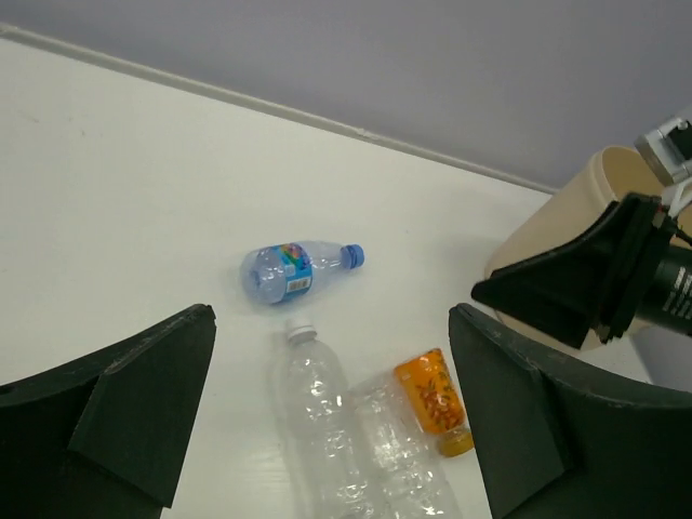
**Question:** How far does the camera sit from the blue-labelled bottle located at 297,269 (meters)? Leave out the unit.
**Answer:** 0.472

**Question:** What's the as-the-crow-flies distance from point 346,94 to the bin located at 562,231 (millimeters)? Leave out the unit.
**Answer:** 420

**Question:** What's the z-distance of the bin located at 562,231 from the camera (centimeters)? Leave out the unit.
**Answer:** 54.7

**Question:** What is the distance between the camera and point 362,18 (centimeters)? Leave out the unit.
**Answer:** 62.2

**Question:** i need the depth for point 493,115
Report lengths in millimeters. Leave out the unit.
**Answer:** 789

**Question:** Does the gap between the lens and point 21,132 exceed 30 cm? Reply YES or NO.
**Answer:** YES

